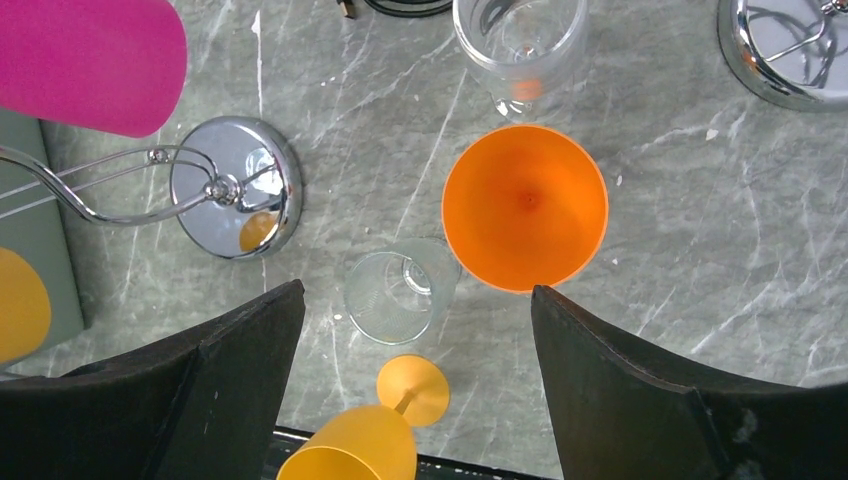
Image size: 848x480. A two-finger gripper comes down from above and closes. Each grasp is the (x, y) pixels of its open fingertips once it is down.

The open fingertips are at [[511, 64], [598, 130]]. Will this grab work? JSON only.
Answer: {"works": false, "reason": "slips"}

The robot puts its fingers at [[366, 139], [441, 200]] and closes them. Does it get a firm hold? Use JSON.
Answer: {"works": false, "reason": "finger_hits_object"}

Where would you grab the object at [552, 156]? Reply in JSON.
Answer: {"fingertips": [[548, 284], [557, 122]]}

